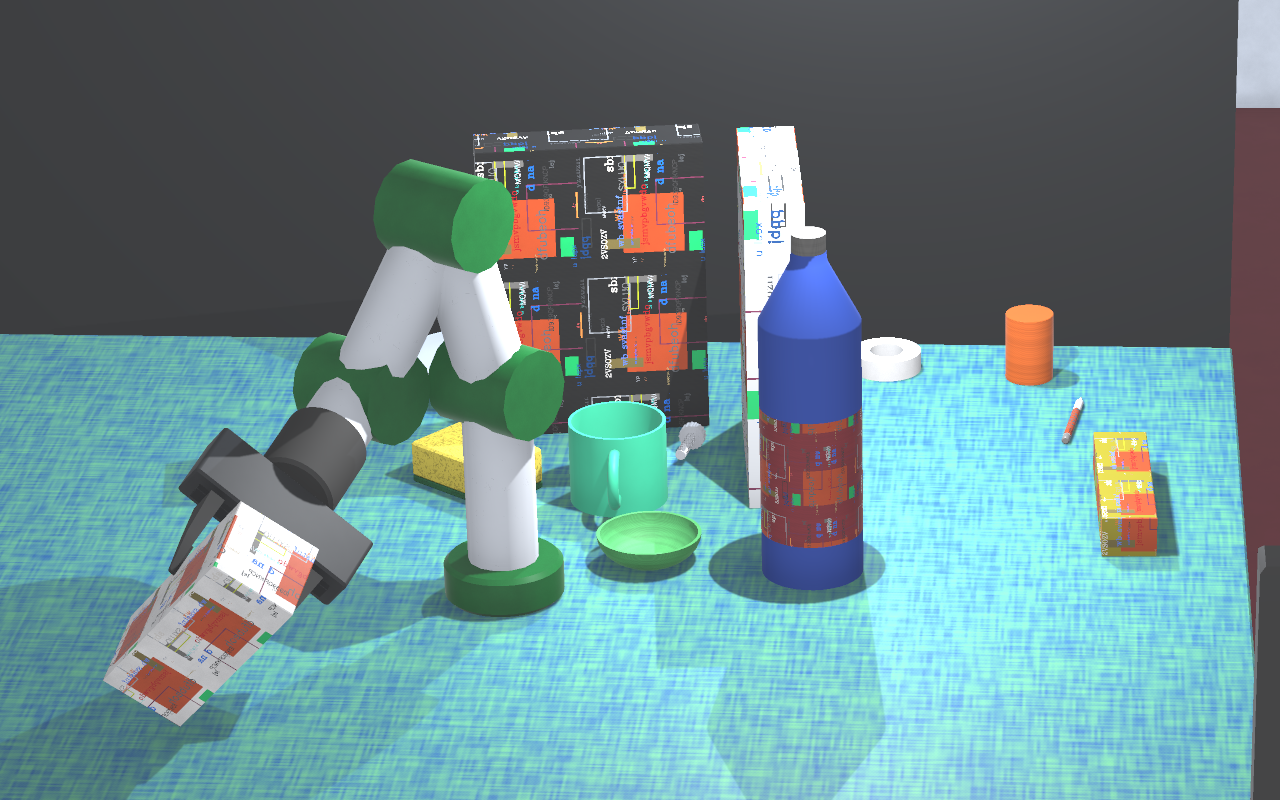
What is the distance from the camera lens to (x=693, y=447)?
3968mm

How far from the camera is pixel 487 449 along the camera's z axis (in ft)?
11.846

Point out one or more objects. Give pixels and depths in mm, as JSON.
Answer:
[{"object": "mug", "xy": [617, 458], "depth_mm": 3792}, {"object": "box", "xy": [609, 261], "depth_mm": 3950}]

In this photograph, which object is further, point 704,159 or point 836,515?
point 704,159

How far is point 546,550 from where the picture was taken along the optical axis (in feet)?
12.104

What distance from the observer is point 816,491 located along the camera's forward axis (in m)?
3.647

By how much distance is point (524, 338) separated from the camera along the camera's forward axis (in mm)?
3973

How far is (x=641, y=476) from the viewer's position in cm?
382.4

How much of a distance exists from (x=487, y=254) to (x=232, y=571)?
1.221ft

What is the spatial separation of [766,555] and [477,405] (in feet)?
0.982

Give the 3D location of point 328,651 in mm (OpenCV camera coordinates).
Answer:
(-261, 211, 3599)

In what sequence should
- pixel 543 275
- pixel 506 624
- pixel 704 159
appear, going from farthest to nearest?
pixel 704 159
pixel 543 275
pixel 506 624

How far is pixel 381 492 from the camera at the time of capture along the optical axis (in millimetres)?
3899

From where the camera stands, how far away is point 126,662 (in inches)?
134.03

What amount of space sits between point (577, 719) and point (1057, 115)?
3.996 feet

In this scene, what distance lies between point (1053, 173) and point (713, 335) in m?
0.404

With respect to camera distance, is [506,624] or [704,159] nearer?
[506,624]

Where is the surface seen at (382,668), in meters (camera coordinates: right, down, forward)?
(-0.214, 0.223, 3.566)
